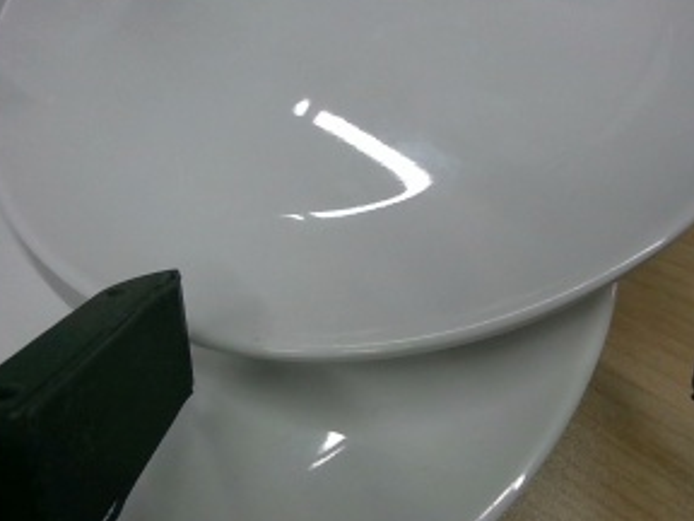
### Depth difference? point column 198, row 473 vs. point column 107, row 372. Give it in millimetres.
From the camera, point column 198, row 473 is more distant than point column 107, row 372 by 23 mm.

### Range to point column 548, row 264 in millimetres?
As far as I can tell, point column 548, row 264 is 87 mm from the camera.

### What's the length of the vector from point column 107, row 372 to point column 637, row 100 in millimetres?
The Euclidean distance from point column 107, row 372 to point column 637, row 100 measures 106 mm.

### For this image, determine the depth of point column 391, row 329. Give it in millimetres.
Point column 391, row 329 lies at roughly 87 mm from the camera.

